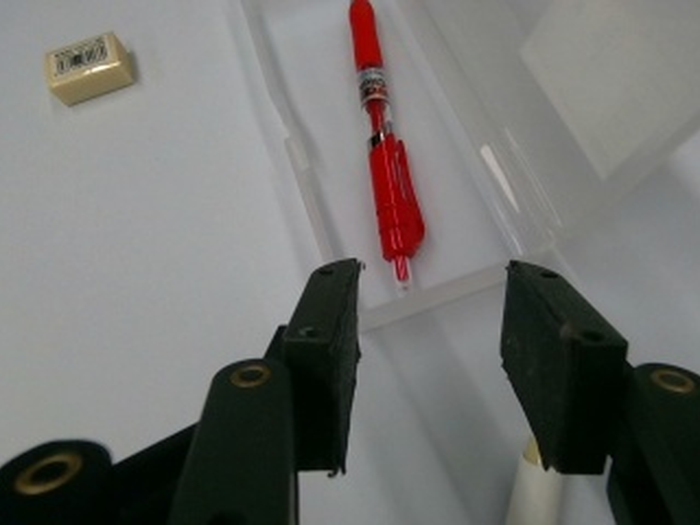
does the pen near (386, 165) sit closer to the lens than the case near (622, 75) does
(1) No (2) Yes

(1) No

Which sits in front relative to the camera, the eraser near (90, 66) or the spot at pixel (644, 442)?
(1) the spot at pixel (644, 442) (2) the eraser near (90, 66)

(1) the spot at pixel (644, 442)

Find the depth of the spot at pixel (383, 337).
(1) 16 centimetres (2) 30 centimetres (3) 5 centimetres (4) 9 centimetres

(1) 16 centimetres

Distance from camera: which is greater, the spot at pixel (644, 261) or the spot at pixel (119, 27)?
(1) the spot at pixel (119, 27) (2) the spot at pixel (644, 261)

(1) the spot at pixel (119, 27)

Of the two, the spot at pixel (215, 397) and the spot at pixel (517, 22), which is closest to the camera?
(1) the spot at pixel (517, 22) (2) the spot at pixel (215, 397)

(2) the spot at pixel (215, 397)

